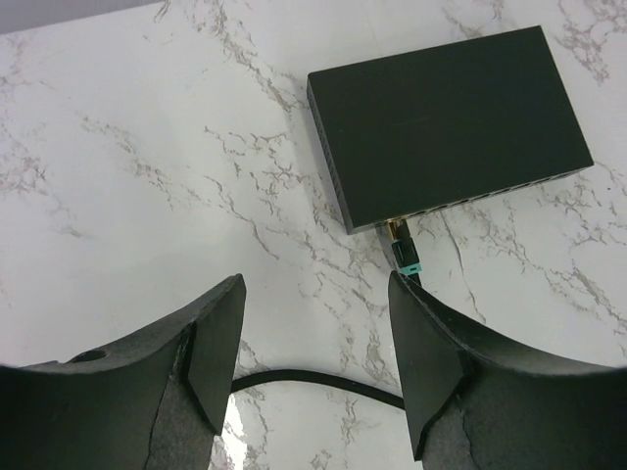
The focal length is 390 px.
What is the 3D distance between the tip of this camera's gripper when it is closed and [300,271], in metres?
0.089

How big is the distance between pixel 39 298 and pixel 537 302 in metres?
0.305

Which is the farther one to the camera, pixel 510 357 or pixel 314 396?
pixel 314 396

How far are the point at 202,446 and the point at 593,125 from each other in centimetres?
31.2

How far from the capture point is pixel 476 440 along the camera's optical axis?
6.9cm

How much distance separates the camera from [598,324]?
24.5 centimetres

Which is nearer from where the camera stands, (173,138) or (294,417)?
(294,417)

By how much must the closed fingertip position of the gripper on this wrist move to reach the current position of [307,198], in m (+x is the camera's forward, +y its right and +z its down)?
(0.096, -0.006, -0.043)

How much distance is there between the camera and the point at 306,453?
22.0cm

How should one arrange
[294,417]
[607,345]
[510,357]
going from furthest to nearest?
[607,345]
[294,417]
[510,357]

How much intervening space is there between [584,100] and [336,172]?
19.5cm

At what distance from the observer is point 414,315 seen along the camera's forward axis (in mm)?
109

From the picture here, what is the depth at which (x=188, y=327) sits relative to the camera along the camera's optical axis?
0.092 meters

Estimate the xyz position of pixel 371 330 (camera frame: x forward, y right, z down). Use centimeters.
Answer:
(23.4, 3.2, 5.7)

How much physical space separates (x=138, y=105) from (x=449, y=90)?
19.8cm

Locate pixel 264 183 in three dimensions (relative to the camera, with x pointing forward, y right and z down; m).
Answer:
(0.245, -0.035, -0.034)

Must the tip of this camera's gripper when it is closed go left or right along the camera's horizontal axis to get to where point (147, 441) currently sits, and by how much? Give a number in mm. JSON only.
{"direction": "left", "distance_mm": 29}

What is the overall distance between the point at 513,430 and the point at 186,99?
25.5 cm

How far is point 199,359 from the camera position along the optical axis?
0.093 m

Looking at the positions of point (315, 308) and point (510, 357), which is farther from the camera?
point (315, 308)

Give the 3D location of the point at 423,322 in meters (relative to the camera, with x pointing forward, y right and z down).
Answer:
(0.101, 0.027, 0.023)

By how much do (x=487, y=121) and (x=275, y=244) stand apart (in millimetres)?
151

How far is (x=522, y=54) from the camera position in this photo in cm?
24.5

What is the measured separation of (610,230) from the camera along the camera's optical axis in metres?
0.257

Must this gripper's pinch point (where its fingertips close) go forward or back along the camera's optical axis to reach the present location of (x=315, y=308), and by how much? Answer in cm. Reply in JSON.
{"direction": "forward", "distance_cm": 8.5}

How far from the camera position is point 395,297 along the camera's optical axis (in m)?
0.139

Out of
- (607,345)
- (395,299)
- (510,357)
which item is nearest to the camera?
(510,357)
